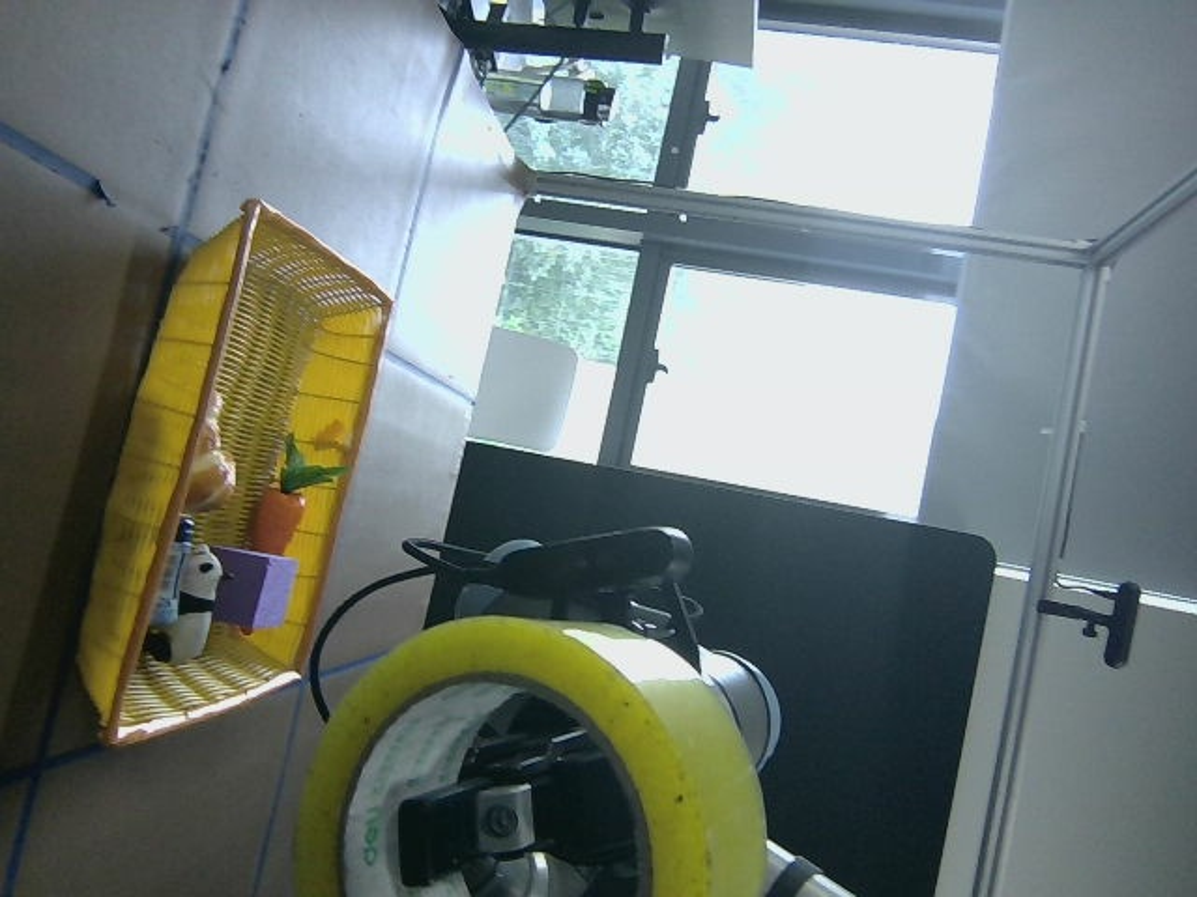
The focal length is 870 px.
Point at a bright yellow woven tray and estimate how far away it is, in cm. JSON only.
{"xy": [272, 326], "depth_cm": 78.4}
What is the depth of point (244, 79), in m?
0.691
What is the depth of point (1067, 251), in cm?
131.6
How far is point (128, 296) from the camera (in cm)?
61.0
